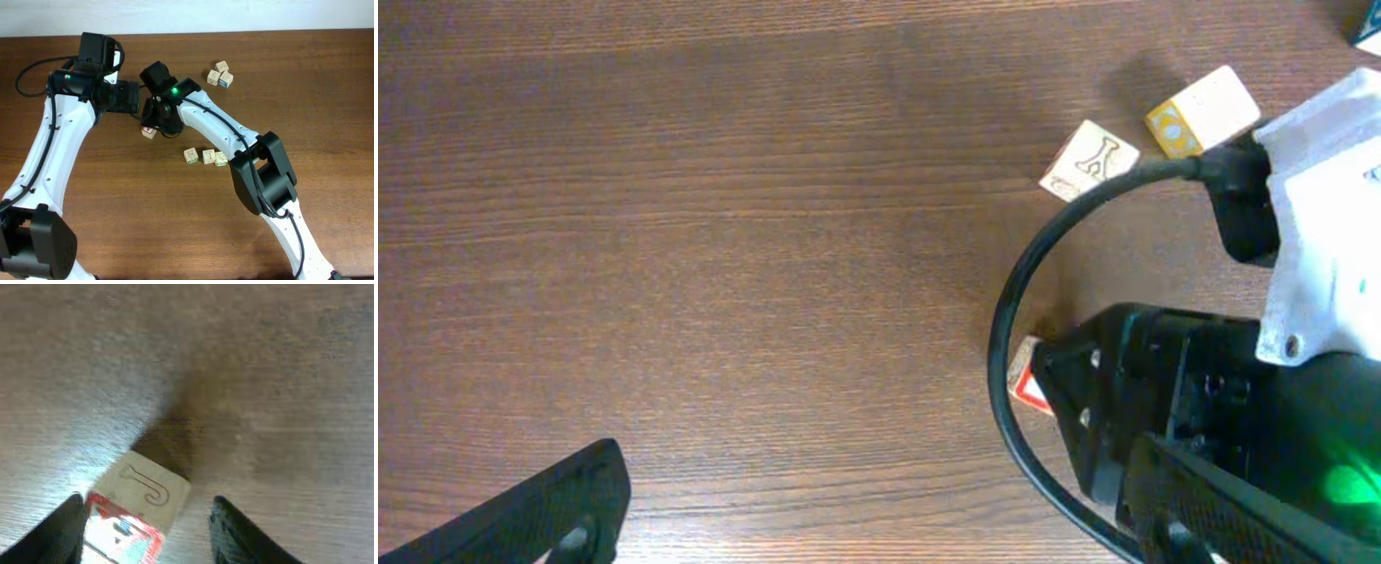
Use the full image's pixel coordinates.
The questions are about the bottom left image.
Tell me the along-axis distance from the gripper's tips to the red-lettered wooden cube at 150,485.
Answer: 1.1 cm
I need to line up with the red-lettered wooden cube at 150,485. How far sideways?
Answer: 0.2 cm right
